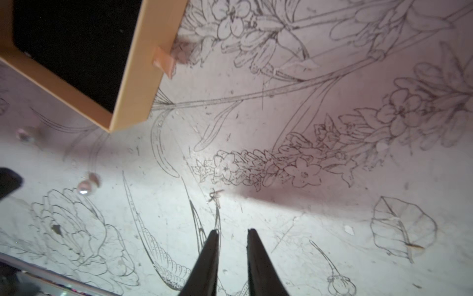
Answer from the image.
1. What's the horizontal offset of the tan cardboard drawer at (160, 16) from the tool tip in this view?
0.036 m to the left
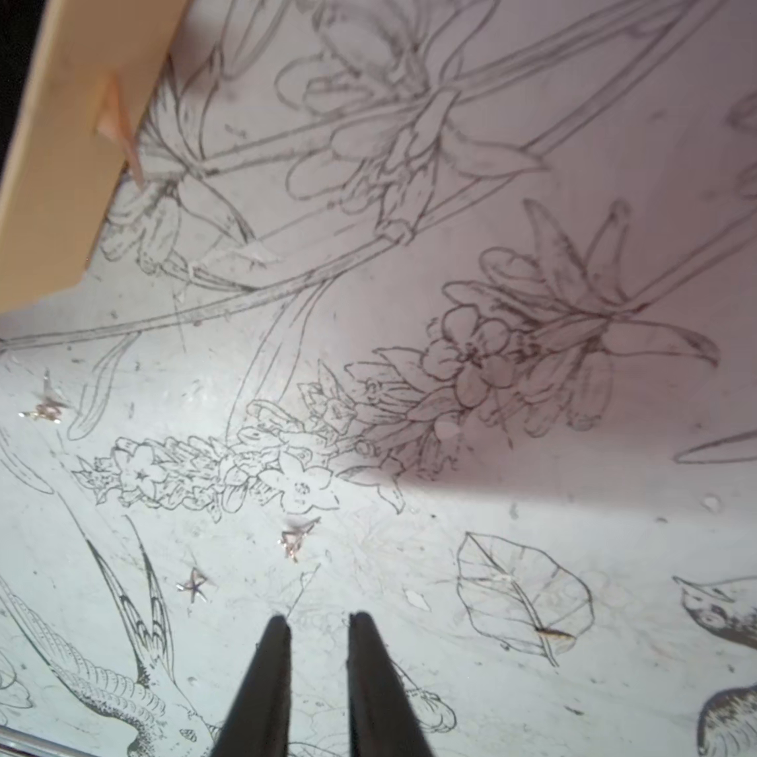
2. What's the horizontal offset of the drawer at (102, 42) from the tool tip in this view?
0.035 m to the left
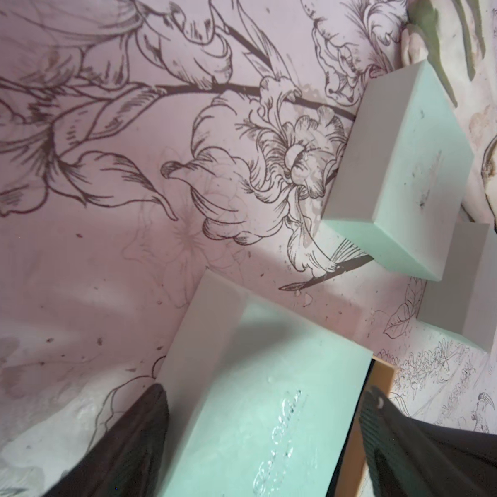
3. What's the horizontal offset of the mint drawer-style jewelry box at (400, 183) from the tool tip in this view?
0.072 m to the right
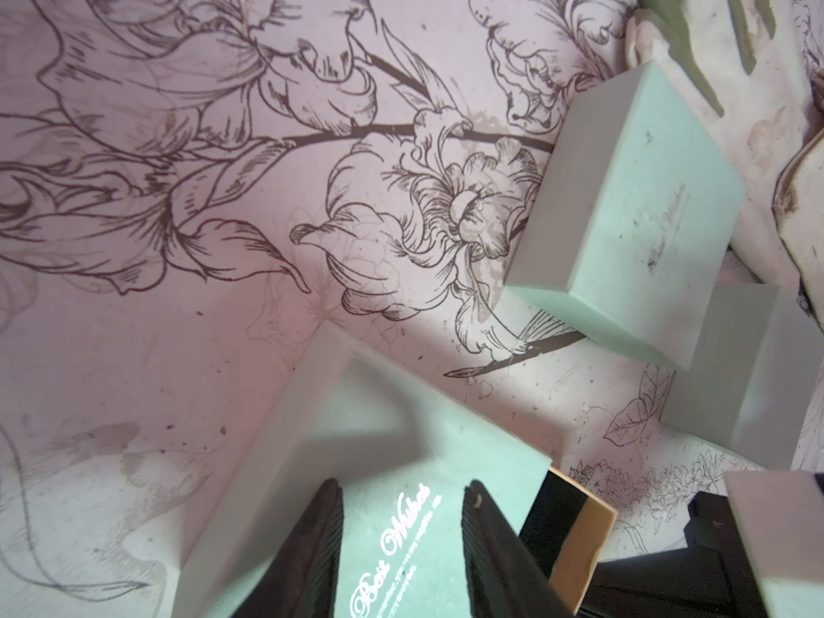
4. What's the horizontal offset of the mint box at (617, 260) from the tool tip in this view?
0.084 m to the right
